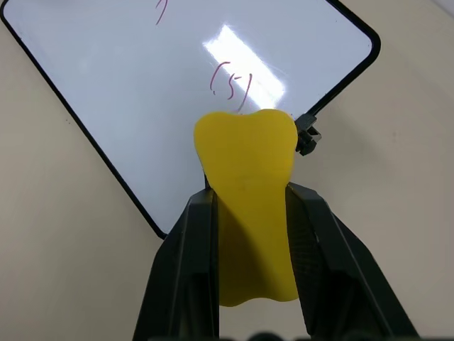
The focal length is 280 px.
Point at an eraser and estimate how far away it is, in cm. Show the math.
Position in the image: (248, 207)
Opposite edges: (243, 114), (260, 297)
Size in pixels = sqrt((260 - 243)**2 + (297 - 114)**2) = 184 px
Real size ~ 6.3 cm
Depth = focal length * real size / size in pixels = 280 * 6.3 / 184 = 9.6 cm
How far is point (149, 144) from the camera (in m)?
0.183
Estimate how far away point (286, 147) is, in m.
0.099
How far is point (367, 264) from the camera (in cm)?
6.3
